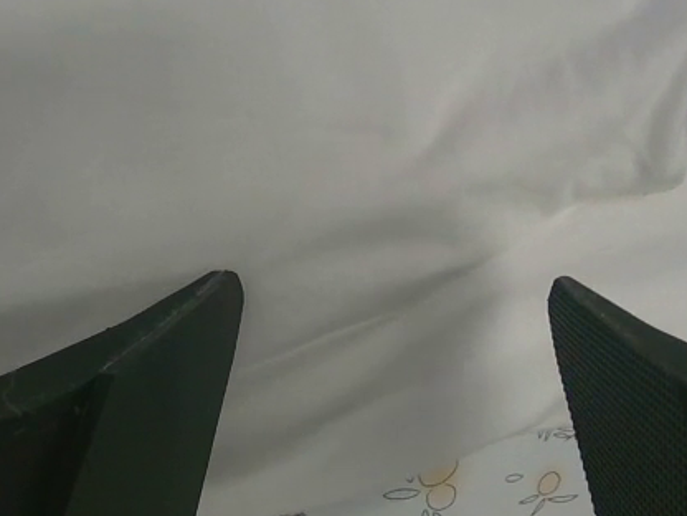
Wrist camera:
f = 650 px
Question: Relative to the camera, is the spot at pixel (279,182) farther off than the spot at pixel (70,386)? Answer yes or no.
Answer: yes

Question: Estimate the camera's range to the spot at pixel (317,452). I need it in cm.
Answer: It's roughly 17.6 cm from the lens.

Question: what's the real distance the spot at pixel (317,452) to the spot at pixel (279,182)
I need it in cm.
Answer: The distance is about 7.3 cm.

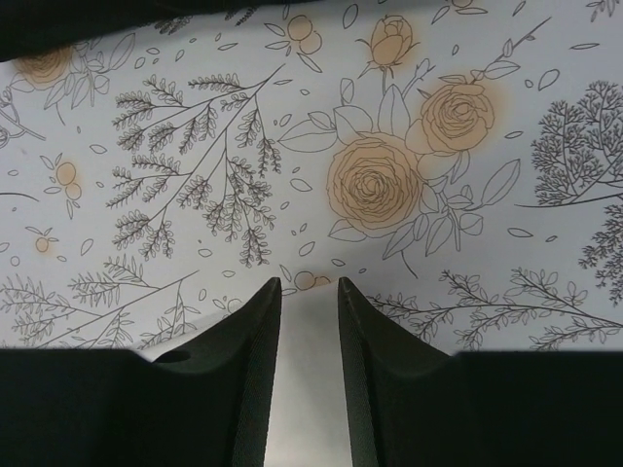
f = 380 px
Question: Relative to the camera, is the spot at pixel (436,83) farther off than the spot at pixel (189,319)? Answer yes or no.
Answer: no

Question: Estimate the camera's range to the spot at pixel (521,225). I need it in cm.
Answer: It's roughly 14.6 cm from the lens.

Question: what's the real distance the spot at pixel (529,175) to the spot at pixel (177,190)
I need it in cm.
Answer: The distance is about 15.0 cm.

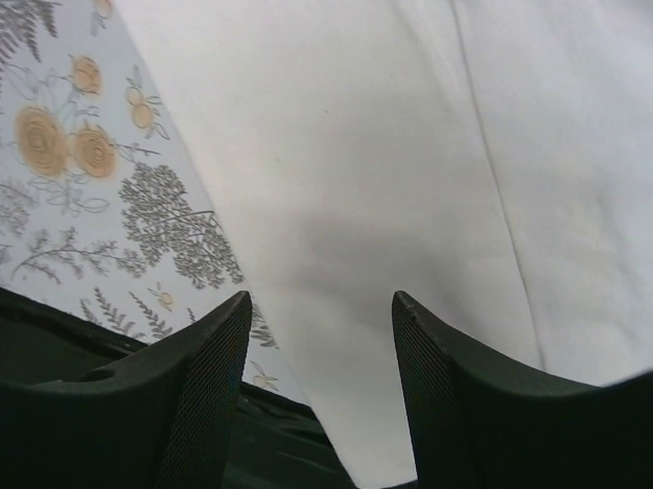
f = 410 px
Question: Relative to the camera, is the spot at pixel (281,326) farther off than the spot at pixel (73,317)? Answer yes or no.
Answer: no

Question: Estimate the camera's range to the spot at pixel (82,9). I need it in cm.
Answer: It's roughly 19.8 cm from the lens.

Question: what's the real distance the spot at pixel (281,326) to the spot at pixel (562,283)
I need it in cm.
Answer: The distance is about 13.1 cm.

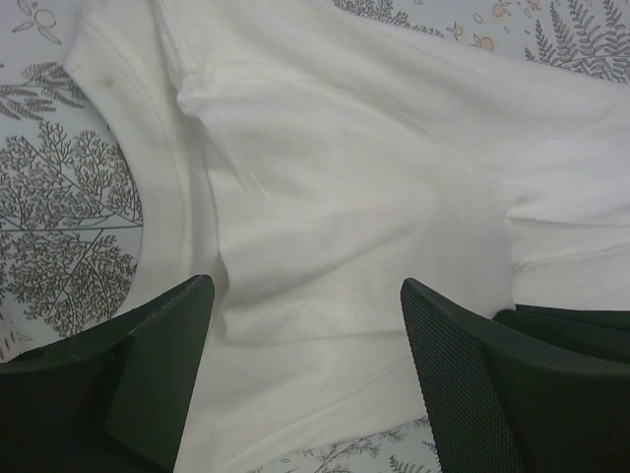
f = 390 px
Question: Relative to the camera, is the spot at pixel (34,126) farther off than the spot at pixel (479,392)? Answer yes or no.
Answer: yes

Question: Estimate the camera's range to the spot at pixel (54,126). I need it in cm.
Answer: It's roughly 18.4 cm from the lens.

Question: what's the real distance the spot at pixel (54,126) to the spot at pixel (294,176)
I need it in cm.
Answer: The distance is about 12.4 cm.

